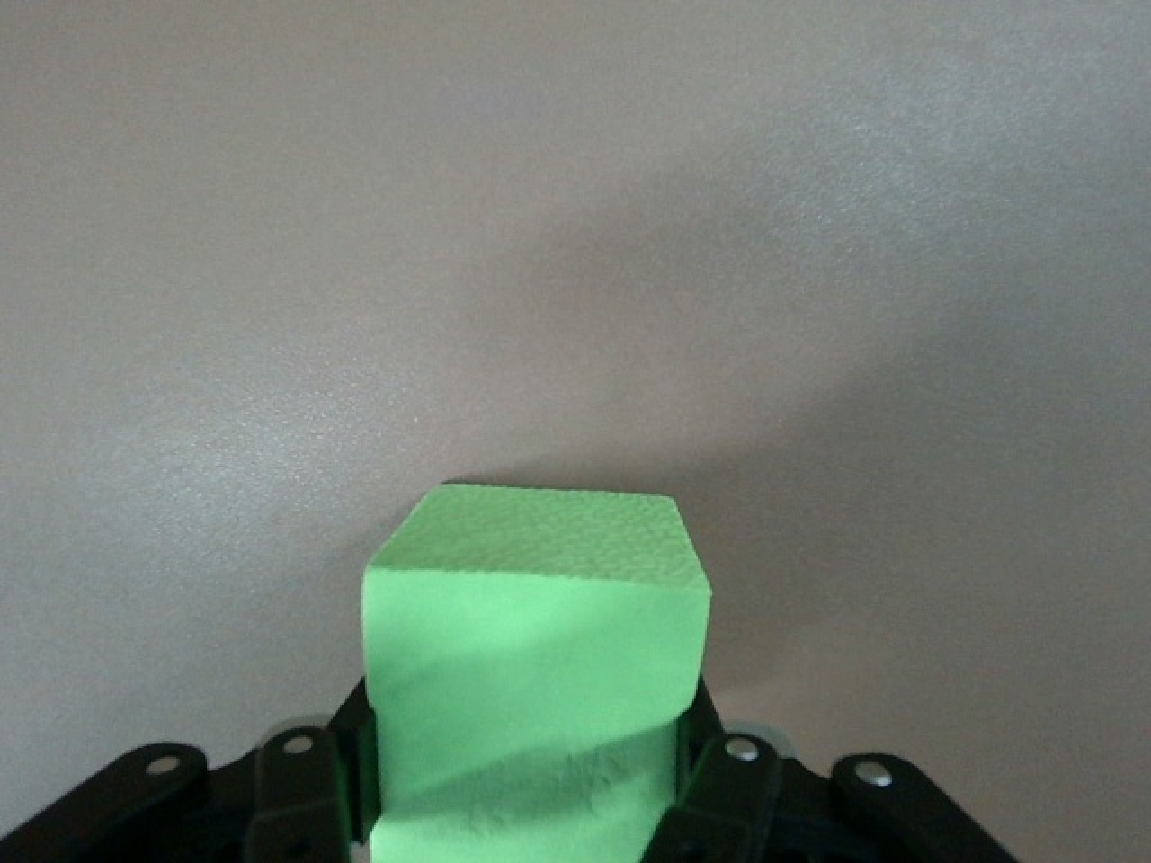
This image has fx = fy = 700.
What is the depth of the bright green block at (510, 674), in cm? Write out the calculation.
Real size ≈ 5.9 cm
Opposite edges: (367, 674), (698, 674)
Apparent size = 698 - 367 = 331 px
Depth = focal length × real size / apparent size = 700 × 5.9 / 331 = 12.5 cm
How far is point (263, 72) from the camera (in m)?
0.165
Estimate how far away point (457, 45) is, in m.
0.165
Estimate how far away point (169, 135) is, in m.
0.167
